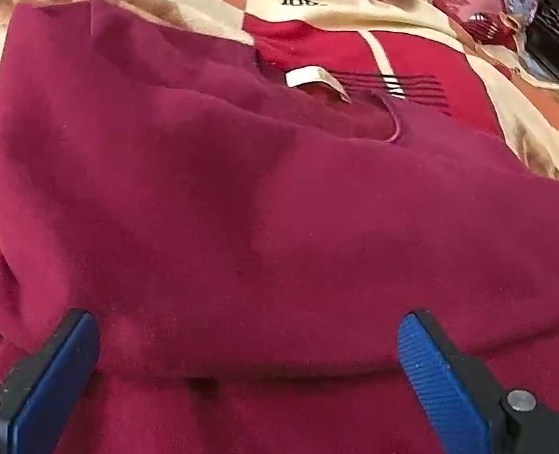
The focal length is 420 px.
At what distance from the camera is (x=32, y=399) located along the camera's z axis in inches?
2.73

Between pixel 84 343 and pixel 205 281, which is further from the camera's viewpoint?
pixel 205 281

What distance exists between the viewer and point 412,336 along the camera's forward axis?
10.8 centimetres

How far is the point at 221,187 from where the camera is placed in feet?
0.603

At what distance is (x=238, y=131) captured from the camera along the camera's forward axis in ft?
0.652

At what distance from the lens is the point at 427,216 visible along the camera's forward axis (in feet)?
0.685

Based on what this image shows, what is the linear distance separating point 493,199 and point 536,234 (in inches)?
1.50

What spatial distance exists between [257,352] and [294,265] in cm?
4.2

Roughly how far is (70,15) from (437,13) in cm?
44.9

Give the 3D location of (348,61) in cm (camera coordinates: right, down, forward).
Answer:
(6.5, -15.1, 35.8)

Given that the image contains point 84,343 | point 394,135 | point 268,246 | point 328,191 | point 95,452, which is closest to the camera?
point 84,343

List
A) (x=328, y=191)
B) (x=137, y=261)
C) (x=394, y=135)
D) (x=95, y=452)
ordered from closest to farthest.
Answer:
(x=95, y=452), (x=137, y=261), (x=328, y=191), (x=394, y=135)

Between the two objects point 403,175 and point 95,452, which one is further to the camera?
point 403,175

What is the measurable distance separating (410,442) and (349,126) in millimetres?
174

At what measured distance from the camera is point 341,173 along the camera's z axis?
8.32 inches

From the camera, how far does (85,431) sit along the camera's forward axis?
0.418 feet

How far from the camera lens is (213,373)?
150 mm

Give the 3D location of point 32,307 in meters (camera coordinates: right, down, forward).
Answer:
(-0.091, 0.031, 0.133)

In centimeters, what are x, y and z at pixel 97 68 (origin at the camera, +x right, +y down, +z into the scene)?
(-8.7, -7.6, 17.7)

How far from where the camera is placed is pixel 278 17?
38.4 centimetres

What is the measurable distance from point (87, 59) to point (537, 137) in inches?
19.01

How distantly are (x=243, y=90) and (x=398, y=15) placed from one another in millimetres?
296
